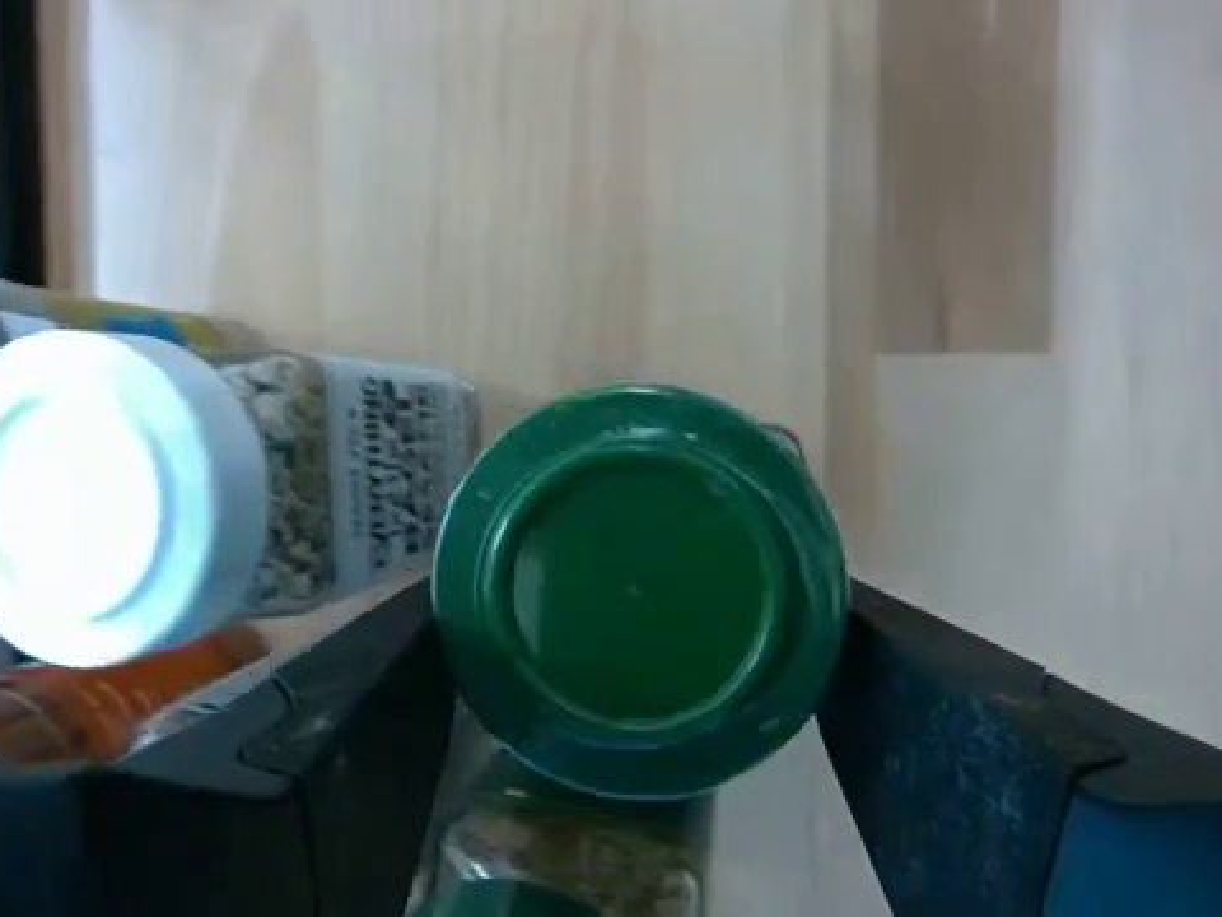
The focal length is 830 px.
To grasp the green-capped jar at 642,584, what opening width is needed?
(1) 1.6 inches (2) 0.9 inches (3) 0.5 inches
(1) 1.6 inches
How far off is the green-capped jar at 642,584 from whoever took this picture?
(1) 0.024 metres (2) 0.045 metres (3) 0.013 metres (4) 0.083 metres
(4) 0.083 metres
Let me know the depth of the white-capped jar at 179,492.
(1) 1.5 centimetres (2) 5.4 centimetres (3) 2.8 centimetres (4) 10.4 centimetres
(4) 10.4 centimetres
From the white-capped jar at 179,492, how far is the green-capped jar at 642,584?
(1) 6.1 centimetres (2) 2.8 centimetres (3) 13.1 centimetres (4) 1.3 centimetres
(1) 6.1 centimetres
